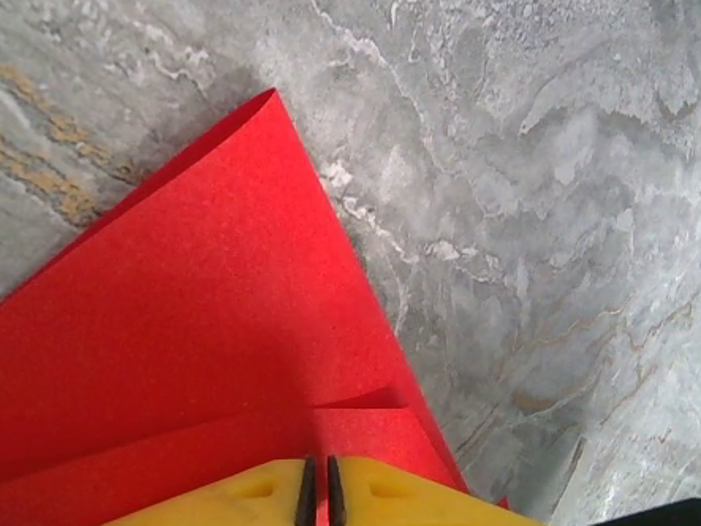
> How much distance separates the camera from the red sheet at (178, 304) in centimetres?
7.2
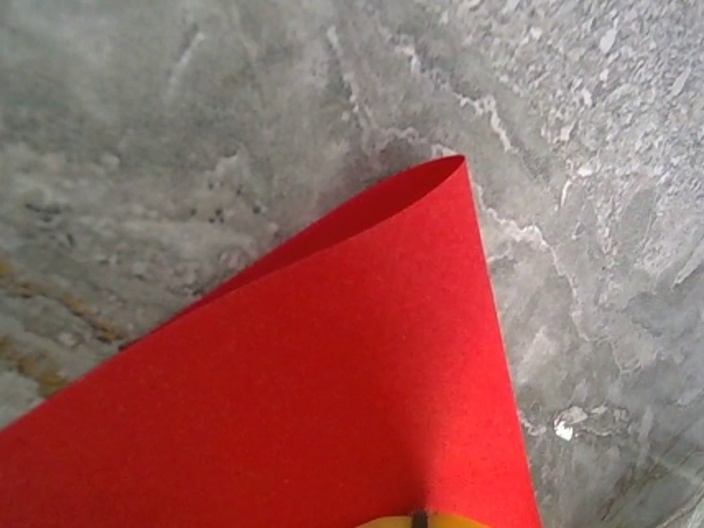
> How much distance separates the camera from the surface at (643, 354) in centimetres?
12.1
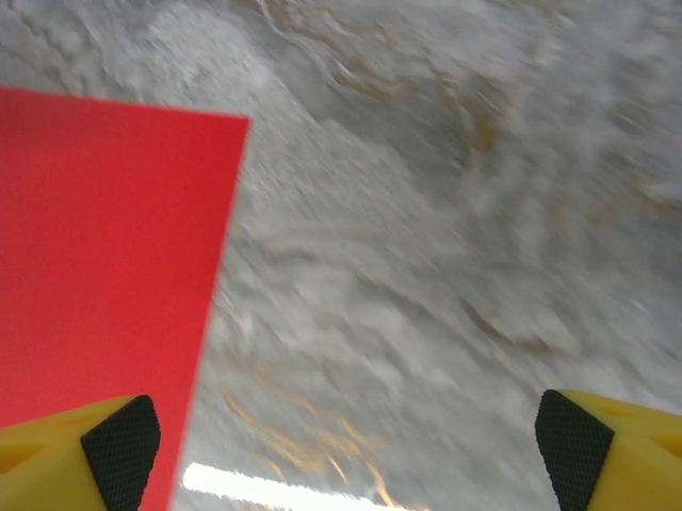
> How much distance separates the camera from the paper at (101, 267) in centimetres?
19.2
